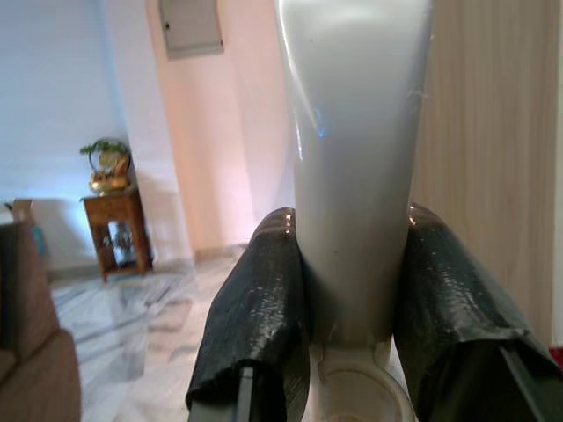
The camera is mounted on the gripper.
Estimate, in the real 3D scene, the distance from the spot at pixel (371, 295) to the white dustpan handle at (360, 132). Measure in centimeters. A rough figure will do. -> My estimate is 3 centimeters.
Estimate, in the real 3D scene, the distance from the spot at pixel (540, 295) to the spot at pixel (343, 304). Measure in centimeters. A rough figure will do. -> My estimate is 129 centimeters.
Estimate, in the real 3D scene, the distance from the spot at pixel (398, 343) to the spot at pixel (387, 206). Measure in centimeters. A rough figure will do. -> My estimate is 3 centimeters.
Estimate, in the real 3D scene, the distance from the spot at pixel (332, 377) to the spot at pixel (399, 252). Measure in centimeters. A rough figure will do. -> My estimate is 3 centimeters.
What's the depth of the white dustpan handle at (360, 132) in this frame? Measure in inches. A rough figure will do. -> It's about 2 inches away.
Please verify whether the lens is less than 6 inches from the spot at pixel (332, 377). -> Yes.
